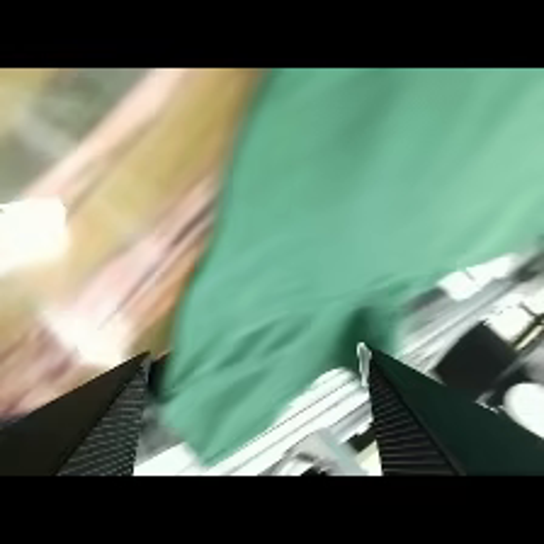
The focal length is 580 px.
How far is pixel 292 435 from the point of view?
601 millimetres

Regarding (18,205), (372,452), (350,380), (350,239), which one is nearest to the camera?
(18,205)

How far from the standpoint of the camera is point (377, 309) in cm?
48.6

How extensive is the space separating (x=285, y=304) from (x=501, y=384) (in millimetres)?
477

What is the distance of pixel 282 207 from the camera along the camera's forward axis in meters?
0.29

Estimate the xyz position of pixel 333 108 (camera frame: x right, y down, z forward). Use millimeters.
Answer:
(36, -77, 260)

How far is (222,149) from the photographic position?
0.24 meters

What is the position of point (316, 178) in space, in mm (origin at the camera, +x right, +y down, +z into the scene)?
(32, -52, 292)

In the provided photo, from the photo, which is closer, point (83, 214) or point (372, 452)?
point (83, 214)

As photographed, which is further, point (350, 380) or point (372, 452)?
point (372, 452)

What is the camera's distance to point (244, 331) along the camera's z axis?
36.5 cm

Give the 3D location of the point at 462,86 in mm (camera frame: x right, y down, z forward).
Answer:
(112, -105, 312)

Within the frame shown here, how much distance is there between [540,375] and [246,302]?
21.13 inches

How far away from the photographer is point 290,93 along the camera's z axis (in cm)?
23.8

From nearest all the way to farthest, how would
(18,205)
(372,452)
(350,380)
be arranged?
(18,205)
(350,380)
(372,452)

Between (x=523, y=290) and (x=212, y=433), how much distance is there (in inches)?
28.09

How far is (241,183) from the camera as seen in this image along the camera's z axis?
0.859ft

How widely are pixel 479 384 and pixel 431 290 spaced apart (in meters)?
0.22

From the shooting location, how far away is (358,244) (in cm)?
37.4

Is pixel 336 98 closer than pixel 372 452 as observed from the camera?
Yes

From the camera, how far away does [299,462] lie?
0.65 m

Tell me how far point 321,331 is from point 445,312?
1.048 feet

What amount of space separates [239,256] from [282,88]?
9.6cm
